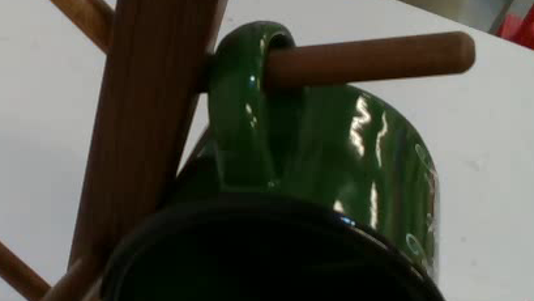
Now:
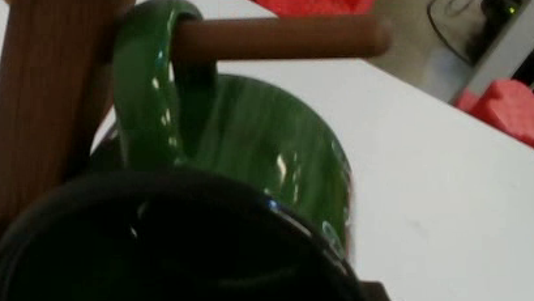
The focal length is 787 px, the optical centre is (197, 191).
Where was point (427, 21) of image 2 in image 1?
out of view
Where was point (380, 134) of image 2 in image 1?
hidden
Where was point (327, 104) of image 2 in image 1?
hidden
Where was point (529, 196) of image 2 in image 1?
out of view
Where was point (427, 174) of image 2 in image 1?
[478, 109]
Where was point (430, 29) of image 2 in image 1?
out of view
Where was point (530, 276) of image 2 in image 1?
out of view
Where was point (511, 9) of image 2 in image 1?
out of view
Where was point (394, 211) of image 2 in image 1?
[449, 151]
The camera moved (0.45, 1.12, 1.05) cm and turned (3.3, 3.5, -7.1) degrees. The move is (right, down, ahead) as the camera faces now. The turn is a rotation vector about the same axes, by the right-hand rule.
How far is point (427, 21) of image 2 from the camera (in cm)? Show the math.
Same point in image 1: out of view, so can't triangulate
Estimated depth ≈ 216.9 cm
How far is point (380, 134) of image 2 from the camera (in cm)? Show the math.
Same point in image 1: hidden, so can't triangulate
Estimated depth ≈ 69.8 cm
